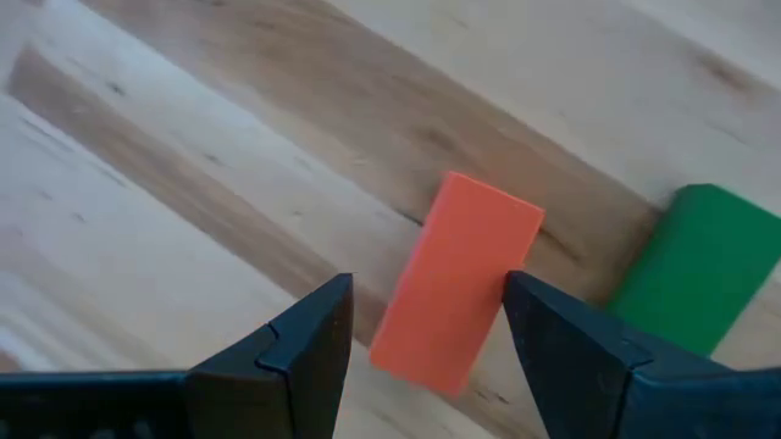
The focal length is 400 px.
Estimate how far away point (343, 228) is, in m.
0.133
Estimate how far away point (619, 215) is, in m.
0.121
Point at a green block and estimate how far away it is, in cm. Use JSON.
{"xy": [698, 273], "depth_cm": 10.7}
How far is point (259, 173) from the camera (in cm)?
13.6
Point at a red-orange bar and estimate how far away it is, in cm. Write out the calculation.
Position in the image: (481, 227)
Opposite edges: (410, 381), (497, 190)
Apparent size = sqrt((497 - 410)^2 + (381 - 190)^2) = 210 px
Actual size ≈ 6.0 cm
Distance from the camera = focal length * actual size / apparent size = 400 * 6.0 / 210 = 11.4 cm
